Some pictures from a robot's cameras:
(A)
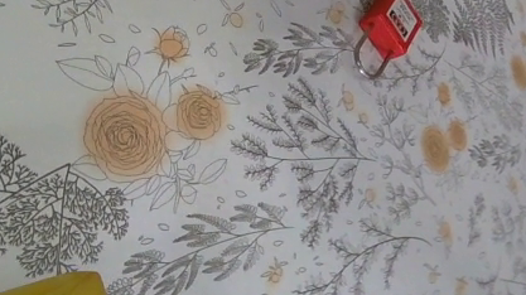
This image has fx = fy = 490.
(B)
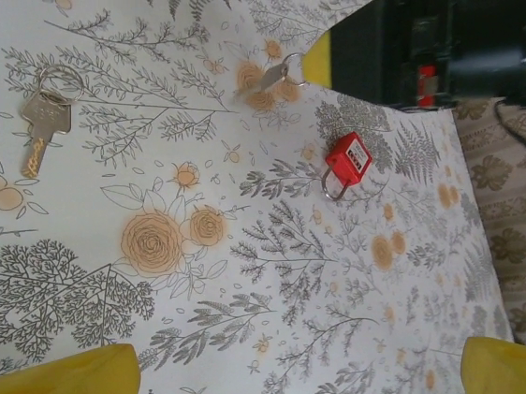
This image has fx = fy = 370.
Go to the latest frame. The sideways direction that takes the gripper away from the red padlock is left.
